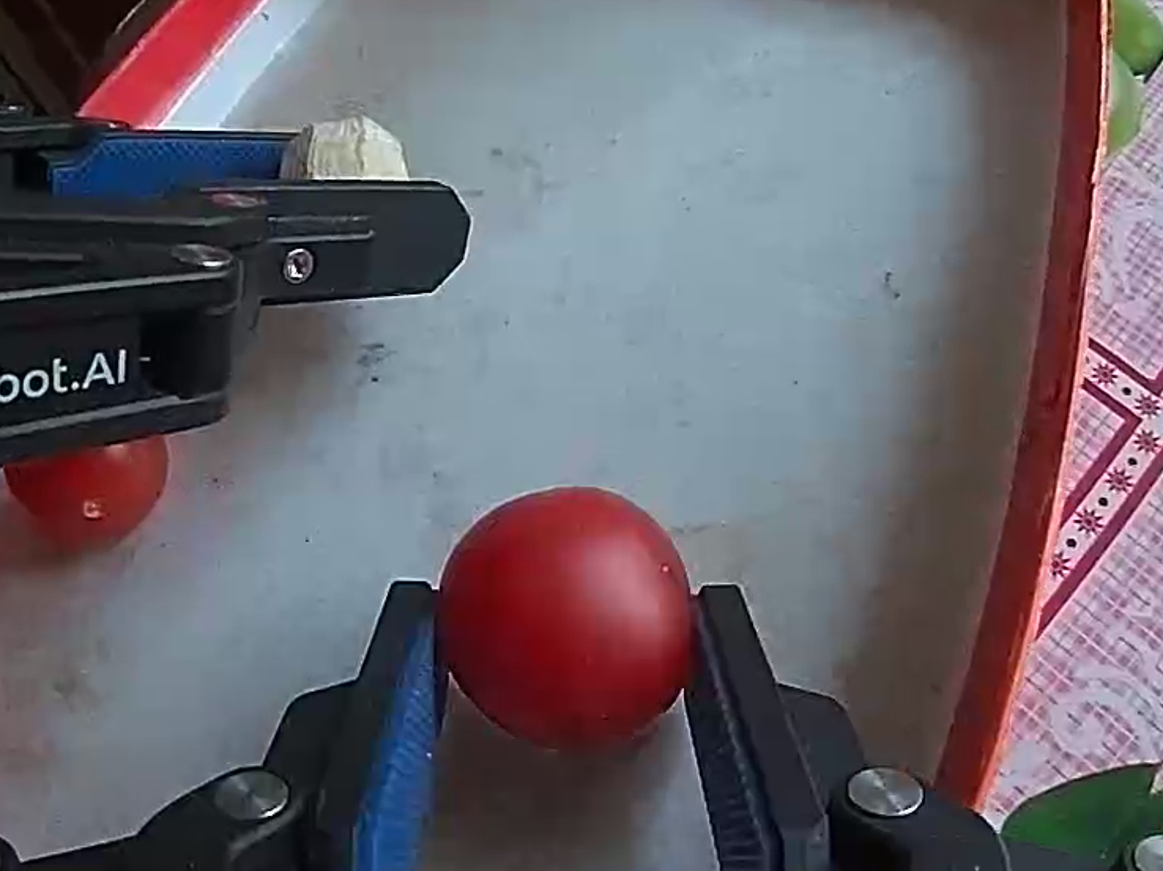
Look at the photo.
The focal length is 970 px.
Going sideways from the right border of the picture to the green fruit at column 1141, row 41, would the path cross the red tomato at column 563, row 602's horizontal position? No
With y growing downward, would a filter keeping objects whose y is greater than the y of the red tomato at column 563, row 602 keep the green fruit at column 1141, row 41? No
Compared with the red tomato at column 563, row 602, does the green fruit at column 1141, row 41 need the focus ring turned more toward infinity? Yes
If this photo were turned upside down, would the green fruit at column 1141, row 41 show up to the left or right of the red tomato at column 563, row 602? Left
Towing the green fruit at column 1141, row 41 and the red tomato at column 563, row 602 away from the lens together, is the red tomato at column 563, row 602 the trailing one? Yes
